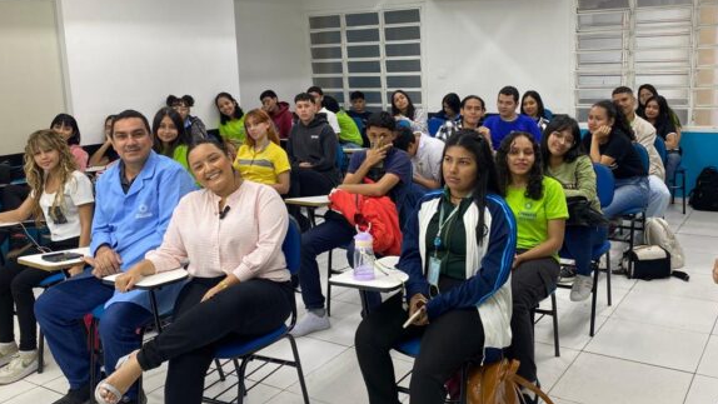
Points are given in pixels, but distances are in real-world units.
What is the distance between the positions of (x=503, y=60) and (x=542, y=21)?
2.29 ft

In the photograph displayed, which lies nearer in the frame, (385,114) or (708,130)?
(385,114)

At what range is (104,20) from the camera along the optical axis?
643 centimetres

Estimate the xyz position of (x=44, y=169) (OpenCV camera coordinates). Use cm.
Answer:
(-174, -18, 353)

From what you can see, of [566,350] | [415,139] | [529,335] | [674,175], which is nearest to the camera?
[529,335]

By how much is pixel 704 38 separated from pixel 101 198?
6.76 meters

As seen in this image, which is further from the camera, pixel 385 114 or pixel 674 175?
pixel 674 175

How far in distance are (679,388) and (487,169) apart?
154cm

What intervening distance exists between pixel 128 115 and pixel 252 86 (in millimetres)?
6102

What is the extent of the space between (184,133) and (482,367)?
10.2ft

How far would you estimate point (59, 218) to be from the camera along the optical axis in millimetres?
3540

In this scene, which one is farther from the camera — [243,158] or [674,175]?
[674,175]

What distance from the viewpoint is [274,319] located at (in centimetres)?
265

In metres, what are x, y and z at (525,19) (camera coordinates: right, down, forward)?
(2.16, -2.36, 7.87)

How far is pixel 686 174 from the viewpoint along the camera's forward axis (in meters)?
7.22

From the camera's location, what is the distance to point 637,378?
10.1ft

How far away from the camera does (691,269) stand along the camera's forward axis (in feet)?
15.4

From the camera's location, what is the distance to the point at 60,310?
3.03 metres

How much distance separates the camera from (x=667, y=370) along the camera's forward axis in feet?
10.3

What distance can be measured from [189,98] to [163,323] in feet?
15.0

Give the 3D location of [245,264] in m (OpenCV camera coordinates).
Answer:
(-0.47, 0.26, 2.64)

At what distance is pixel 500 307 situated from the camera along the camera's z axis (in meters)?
2.39

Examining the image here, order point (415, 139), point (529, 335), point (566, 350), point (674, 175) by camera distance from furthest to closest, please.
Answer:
1. point (674, 175)
2. point (415, 139)
3. point (566, 350)
4. point (529, 335)
